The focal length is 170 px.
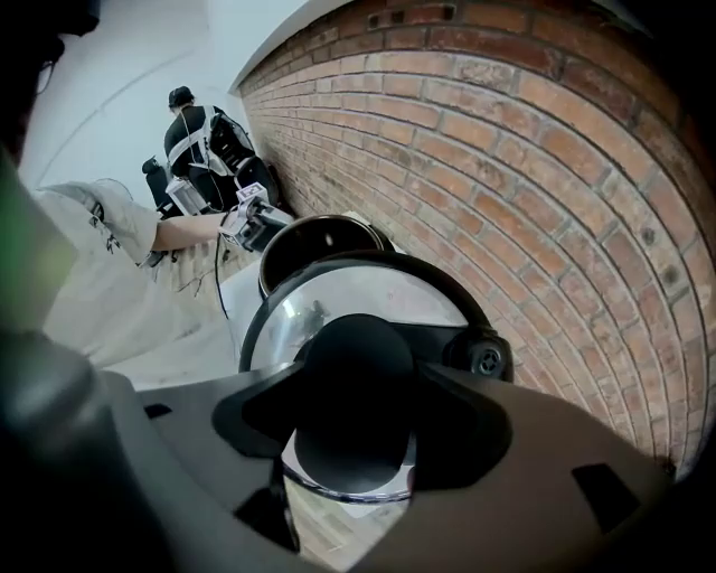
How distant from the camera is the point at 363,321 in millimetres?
98

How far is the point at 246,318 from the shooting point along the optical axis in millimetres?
463

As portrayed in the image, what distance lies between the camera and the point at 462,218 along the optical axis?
1.135 feet

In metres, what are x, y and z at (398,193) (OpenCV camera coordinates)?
(0.119, -0.260, 0.463)

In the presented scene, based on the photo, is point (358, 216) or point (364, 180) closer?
point (364, 180)

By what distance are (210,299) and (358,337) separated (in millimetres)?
1895

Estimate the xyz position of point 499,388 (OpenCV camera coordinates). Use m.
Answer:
(0.062, 0.047, 0.054)

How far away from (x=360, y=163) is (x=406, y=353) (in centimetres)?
61.5

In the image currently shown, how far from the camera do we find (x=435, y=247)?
462 millimetres

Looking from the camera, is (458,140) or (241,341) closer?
(458,140)

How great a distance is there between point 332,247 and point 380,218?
310mm

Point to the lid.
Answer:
(337, 297)

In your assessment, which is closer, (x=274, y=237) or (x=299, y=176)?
(x=274, y=237)

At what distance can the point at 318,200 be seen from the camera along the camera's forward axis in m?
1.005

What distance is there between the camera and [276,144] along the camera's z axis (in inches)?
41.69

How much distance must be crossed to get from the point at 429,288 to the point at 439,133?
1.170ft

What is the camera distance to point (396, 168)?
41.6 cm

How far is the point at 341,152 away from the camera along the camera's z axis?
0.558 meters

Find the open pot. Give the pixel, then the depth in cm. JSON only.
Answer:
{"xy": [319, 238], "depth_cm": 36.0}
